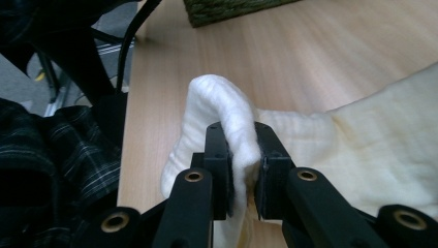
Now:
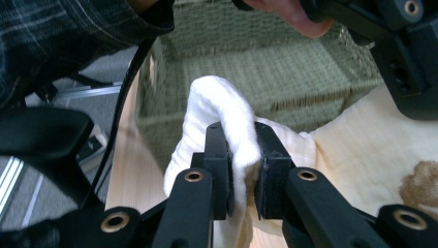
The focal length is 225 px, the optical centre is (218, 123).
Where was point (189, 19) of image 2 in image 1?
out of view
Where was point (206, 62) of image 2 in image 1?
out of view
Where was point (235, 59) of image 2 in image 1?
out of view
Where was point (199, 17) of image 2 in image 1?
out of view
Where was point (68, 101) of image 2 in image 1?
hidden
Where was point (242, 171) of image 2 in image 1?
moved
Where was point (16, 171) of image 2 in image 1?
hidden
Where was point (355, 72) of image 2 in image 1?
out of view
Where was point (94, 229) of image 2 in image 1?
on the gripper
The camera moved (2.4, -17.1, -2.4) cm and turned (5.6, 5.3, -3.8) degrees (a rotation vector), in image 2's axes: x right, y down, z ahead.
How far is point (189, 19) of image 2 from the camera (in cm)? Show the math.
In image 1: out of view, so can't triangulate
Estimated depth: about 40.3 cm
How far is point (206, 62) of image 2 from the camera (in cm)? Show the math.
In image 1: out of view, so can't triangulate
Estimated depth: about 45.4 cm
